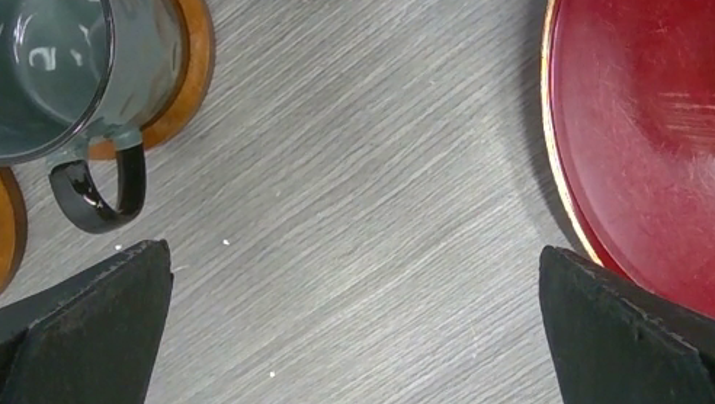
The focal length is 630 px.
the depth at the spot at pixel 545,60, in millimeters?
269 mm, roughly.

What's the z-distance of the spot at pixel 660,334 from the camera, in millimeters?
Depth: 90 mm.

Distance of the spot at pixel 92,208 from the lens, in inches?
9.1 in from the camera.

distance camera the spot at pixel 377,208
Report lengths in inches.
Its depth is about 12.2 in.

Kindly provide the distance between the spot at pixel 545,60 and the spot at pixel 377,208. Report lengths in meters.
Around 0.105 m, point to point.

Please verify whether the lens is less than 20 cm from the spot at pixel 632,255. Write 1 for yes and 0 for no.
0

